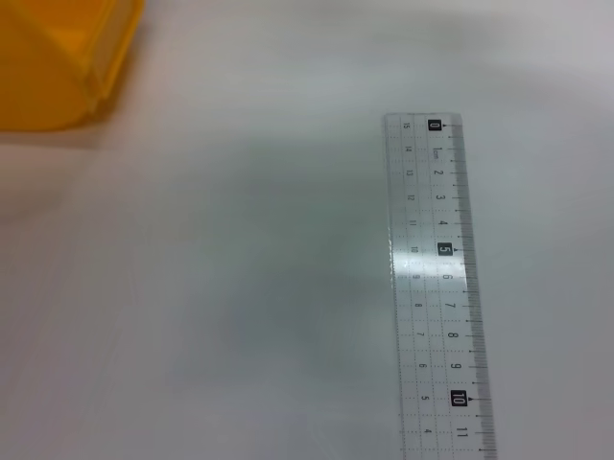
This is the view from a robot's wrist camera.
The z-distance from the camera to the spot at column 455, row 422 is 266 mm.
As for the spot at column 202, row 244 and the spot at column 285, row 104, the farther away is the spot at column 285, row 104.
In the real scene, the spot at column 285, row 104 and the spot at column 202, row 244 are separated by 129 mm, point to point.
Of the spot at column 460, row 58 and the spot at column 121, row 220, the more remote from the camera is the spot at column 460, row 58.
Along the camera's viewing axis, the spot at column 273, row 159 is 368 mm out.
